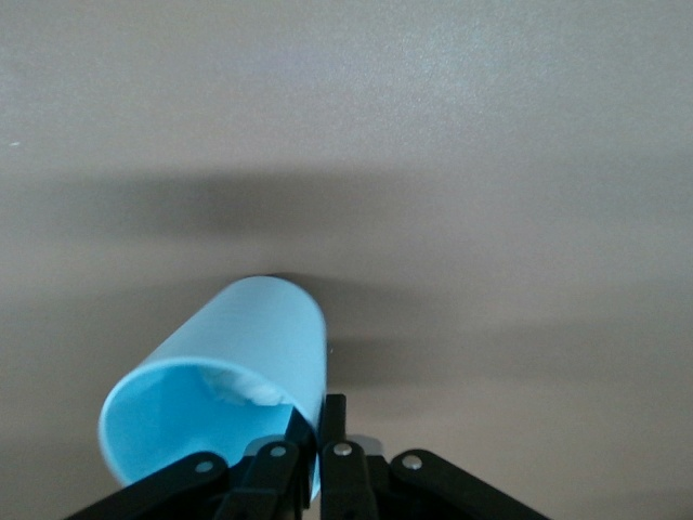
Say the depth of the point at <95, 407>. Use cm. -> 22.6
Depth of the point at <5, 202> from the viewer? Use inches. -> 7.6
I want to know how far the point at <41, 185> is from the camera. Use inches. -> 7.5
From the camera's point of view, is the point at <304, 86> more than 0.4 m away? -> No.
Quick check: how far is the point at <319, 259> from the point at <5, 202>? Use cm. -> 14.8
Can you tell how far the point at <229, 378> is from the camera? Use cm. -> 20.0
